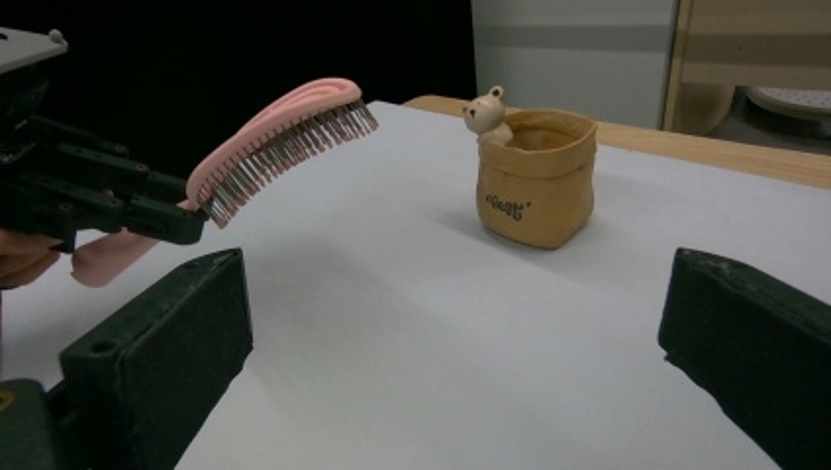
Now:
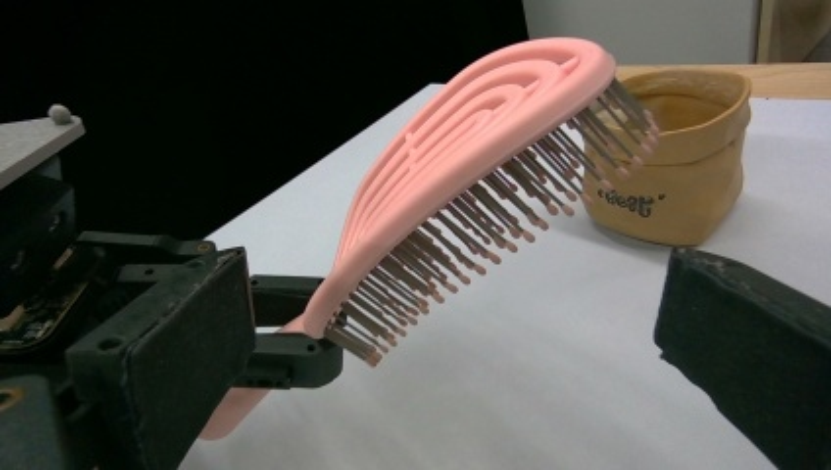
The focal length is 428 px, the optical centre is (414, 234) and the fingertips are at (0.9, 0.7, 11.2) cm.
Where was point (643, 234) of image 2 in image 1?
[517, 235]
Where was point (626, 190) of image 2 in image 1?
[504, 197]
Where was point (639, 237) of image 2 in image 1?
[515, 239]
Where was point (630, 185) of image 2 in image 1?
[506, 192]
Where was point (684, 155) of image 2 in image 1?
[543, 171]
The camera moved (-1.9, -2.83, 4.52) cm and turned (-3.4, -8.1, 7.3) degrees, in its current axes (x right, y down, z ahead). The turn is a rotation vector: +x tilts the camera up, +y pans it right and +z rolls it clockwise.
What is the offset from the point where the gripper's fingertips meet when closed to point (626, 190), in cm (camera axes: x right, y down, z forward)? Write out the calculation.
Same point in image 1: (504, 197)
Lens distortion: small
Without the rotation = (504, 197) rotated by (3.4, 8.1, -7.3) degrees = (563, 154)
Parallax in x = 563 - 626 = -63 px
Pixels from centre = 563 - 414 = 149 px
Depth = (focal length × move right - pixels from centre × move ahead) / parallax = (428 × (-1.9) - 149 × 4.52) / (-63) = (-813.2 - 673.48) / (-63) = -1486.68 / (-63) = 23.6 cm
Right of the camera = (x - centre x) × depth / focal length = (626 - 414) × 23.6 / 428 = 11.7 cm
Down from the camera = (y - centre y) × depth / focal length = (190 - 234) × 23.6 / 428 = -2.4 cm
Offset = (right, down, depth) - fingertips = (11.7, -2.4, 23.6) - (0.9, 0.7, 11.2) = (10.8, -3.1, 12.4) cm
Between the fingers? no
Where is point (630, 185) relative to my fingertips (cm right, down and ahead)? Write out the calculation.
Same point in image 1: (506, 192)
Lens distortion: small
Without the rotation = (506, 192) rotated by (3.4, 8.1, -7.3) degrees = (565, 148)
Parallax in x = 565 - 630 = -65 px
Pixels from centre = 565 - 414 = 151 px
Depth = (focal length × move right - pixels from centre × move ahead) / parallax = (428 × (-1.9) - 151 × 4.52) / (-65) = (-813.2 - 682.52) / (-65) = -1495.72 / (-65) = 23.0 cm
Right of the camera = (x - centre x) × depth / focal length = (630 - 414) × 23.0 / 428 = 11.6 cm
Down from the camera = (y - centre y) × depth / focal length = (185 - 234) × 23.0 / 428 = -2.6 cm
Offset = (right, down, depth) - fingertips = (11.6, -2.6, 23.0) - (0.9, 0.7, 11.2) = (10.7, -3.3, 11.8) cm
Between the fingers? no
